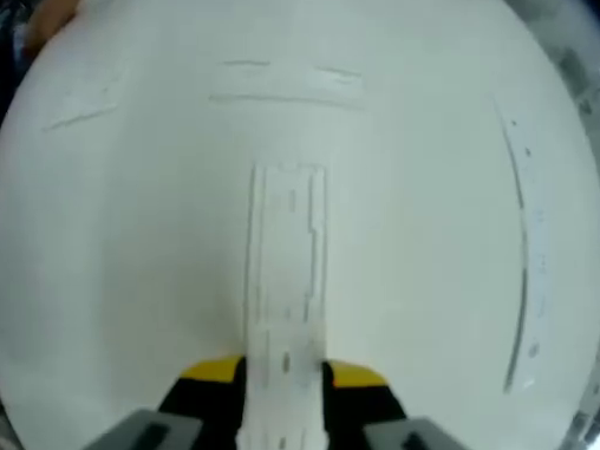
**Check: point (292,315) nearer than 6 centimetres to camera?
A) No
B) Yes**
A

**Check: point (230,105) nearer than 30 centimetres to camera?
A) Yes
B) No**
A

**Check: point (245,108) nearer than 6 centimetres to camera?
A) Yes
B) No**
B

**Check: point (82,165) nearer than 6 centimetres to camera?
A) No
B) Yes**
A

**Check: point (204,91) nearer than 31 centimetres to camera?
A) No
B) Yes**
B

